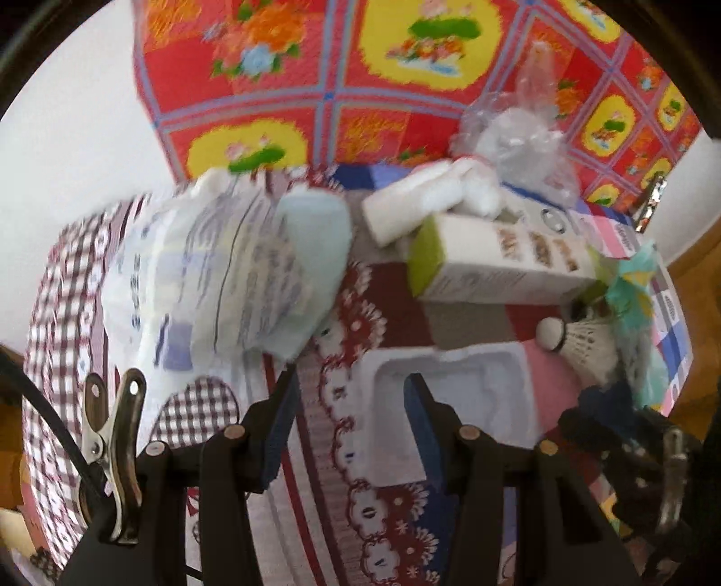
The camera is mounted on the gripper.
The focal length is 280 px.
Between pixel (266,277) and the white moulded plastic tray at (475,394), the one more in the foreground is pixel (266,277).
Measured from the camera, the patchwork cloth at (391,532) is 5 in away.
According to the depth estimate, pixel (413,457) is 6 in from the camera.
